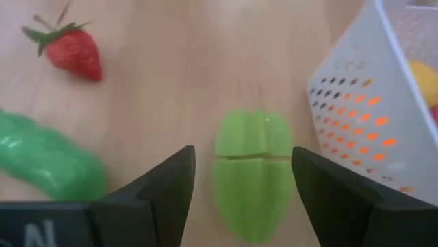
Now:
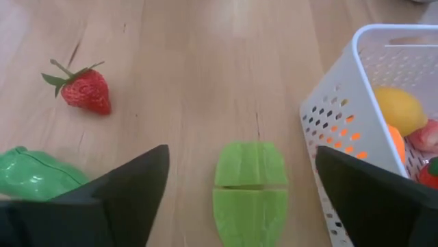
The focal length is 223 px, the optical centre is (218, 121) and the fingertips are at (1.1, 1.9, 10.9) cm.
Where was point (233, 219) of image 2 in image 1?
[234, 192]
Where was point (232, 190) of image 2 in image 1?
[235, 161]
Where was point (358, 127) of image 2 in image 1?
[377, 90]
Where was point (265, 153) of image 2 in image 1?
[271, 123]
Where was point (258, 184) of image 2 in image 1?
[263, 155]
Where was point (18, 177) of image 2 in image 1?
out of view
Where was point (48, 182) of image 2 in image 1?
[29, 145]
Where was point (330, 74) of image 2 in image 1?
[344, 38]
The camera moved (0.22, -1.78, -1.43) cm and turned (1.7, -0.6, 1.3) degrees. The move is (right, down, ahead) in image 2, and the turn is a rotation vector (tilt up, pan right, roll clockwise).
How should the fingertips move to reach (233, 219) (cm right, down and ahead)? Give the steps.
In image 1: (234, 192)
Lens distortion: small
Without the rotation = (234, 192) rotated by (-1.7, 0.6, -1.3) degrees = (238, 199)
Disparity in y = 199 - 219 = -20 px
Pixels from centre = 199 - 121 = 78 px
Depth = (focal length × move down - pixels from centre × move ahead) / disparity = (223 × (-1.78) - 78 × (-1.43)) / (-20) = (-396.94 - (-111.54)) / (-20) = -285.4 / (-20) = 14.3 cm
Right of the camera = (x - centre x) × depth / focal length = (233 - 218) × 14.3 / 223 = 1.0 cm
Down from the camera = (y - centre y) × depth / focal length = (219 - 121) × 14.3 / 223 = 6.3 cm
Offset = (right, down, depth) - fingertips = (1.0, 6.3, 14.3) - (1.1, 1.9, 10.9) = (-0.1, 4.4, 3.4) cm
Is that point where the fingertips would close? no
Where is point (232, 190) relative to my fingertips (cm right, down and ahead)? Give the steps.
In image 1: (235, 161)
Lens distortion: small
Without the rotation = (235, 161) rotated by (-1.7, 0.6, -1.3) degrees = (238, 167)
Disparity in y = 167 - 190 = -23 px
Pixels from centre = 167 - 121 = 46 px
Depth = (focal length × move down - pixels from centre × move ahead) / disparity = (223 × (-1.78) - 46 × (-1.43)) / (-23) = (-396.94 - (-65.78)) / (-23) = -331.16 / (-23) = 14.4 cm
Right of the camera = (x - centre x) × depth / focal length = (232 - 218) × 14.4 / 223 = 0.9 cm
Down from the camera = (y - centre y) × depth / focal length = (190 - 121) × 14.4 / 223 = 4.5 cm
Offset = (right, down, depth) - fingertips = (0.9, 4.5, 14.4) - (1.1, 1.9, 10.9) = (-0.2, 2.6, 3.5) cm
Is that point where the fingertips would close? no
